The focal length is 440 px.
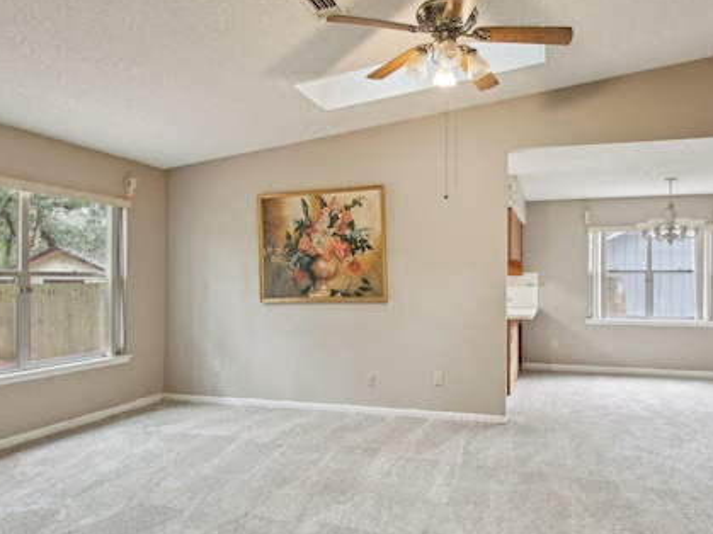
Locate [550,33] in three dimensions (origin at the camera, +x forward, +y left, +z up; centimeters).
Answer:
(201, -92, 109)

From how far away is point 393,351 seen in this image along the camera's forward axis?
4.09m

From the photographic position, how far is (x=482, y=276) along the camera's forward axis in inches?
150

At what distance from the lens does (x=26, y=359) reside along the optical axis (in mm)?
3853

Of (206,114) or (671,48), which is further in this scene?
(206,114)

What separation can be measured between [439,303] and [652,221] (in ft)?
10.7

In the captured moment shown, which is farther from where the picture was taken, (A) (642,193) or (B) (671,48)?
(A) (642,193)

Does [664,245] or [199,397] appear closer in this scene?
[199,397]

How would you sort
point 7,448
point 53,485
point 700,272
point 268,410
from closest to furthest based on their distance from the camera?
point 53,485
point 7,448
point 268,410
point 700,272

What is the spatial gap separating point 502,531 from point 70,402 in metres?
3.77

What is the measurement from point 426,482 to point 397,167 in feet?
8.89

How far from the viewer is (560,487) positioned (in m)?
2.48

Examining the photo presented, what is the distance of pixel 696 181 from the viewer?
470 centimetres

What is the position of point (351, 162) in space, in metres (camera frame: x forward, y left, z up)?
(4.30, 0.01, 0.99)

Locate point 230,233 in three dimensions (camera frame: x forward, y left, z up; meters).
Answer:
(4.78, 1.26, 0.33)

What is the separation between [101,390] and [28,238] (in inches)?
58.2

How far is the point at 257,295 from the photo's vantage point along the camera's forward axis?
4.63m

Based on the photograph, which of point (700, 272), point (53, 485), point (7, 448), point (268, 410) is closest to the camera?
point (53, 485)

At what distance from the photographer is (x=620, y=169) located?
4.30 m

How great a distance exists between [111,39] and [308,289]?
2.44 meters

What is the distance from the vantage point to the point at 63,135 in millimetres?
3999

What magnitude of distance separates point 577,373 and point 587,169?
2.98 m

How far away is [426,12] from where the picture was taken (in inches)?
87.5
